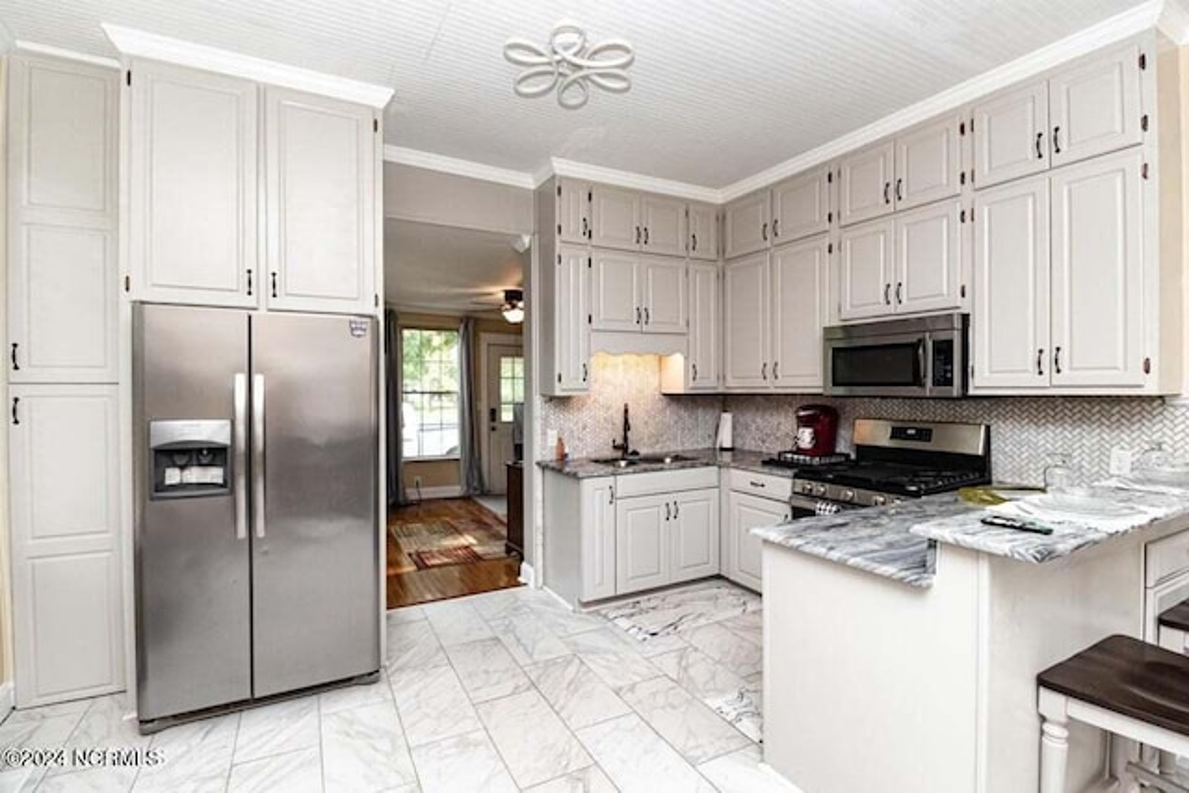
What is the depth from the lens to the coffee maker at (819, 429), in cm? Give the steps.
Edges: (816, 403), (816, 456)
True size parallel to the image plane ~ 33.9 cm
Size in pixels = 456 - 403 = 53 px
Focal length ~ 600 px
Distance from the camera = focal length * true size / size in pixels = 600 * 33.9 / 53 = 383.8 cm
